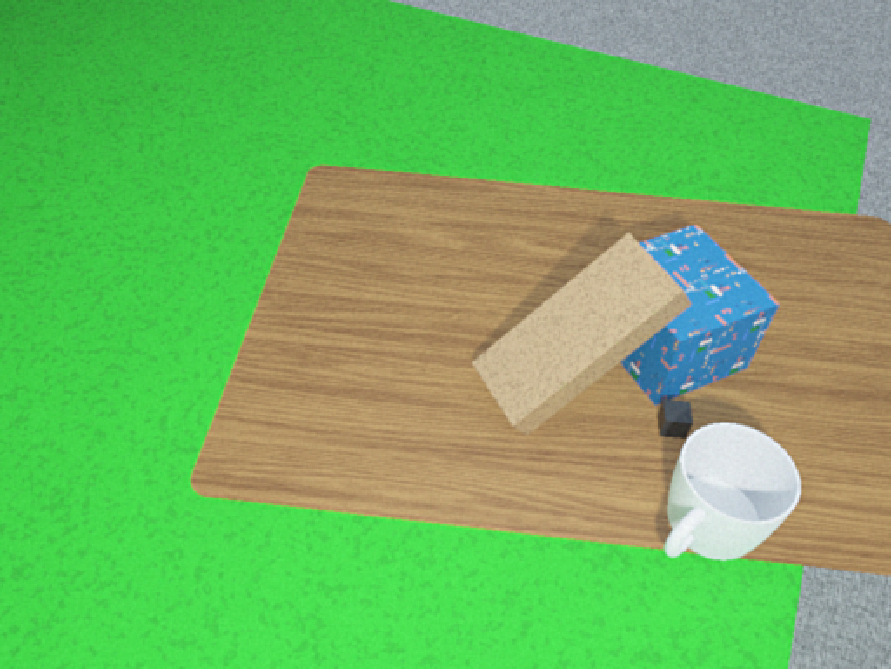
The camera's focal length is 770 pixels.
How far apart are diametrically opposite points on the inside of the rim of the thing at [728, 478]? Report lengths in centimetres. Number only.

8

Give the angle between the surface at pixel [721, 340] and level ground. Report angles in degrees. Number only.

90

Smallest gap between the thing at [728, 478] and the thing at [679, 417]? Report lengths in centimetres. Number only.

3

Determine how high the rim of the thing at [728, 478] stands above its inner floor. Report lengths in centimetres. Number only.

6

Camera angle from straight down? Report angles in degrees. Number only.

42

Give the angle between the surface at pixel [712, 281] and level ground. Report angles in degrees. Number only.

0

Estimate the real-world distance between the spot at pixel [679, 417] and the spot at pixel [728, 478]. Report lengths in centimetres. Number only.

6

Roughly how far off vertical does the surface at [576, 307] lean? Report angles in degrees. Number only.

55

